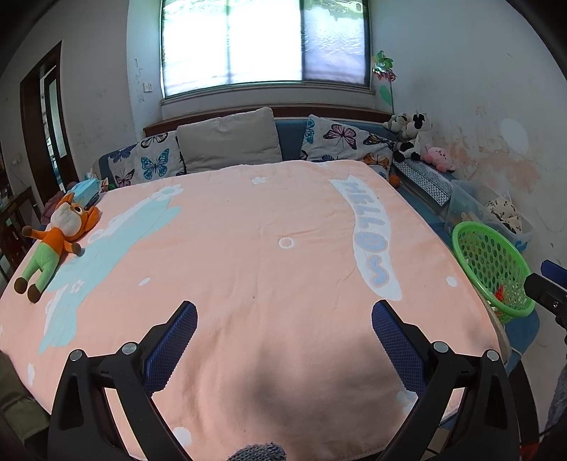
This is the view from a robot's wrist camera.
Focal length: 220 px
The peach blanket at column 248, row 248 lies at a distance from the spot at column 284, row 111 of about 1436 millimeters.
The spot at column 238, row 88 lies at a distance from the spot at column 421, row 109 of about 1507 millimeters.
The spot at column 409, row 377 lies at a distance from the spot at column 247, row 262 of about 270 millimeters.
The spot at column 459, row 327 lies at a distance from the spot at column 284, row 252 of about 282 millimeters.
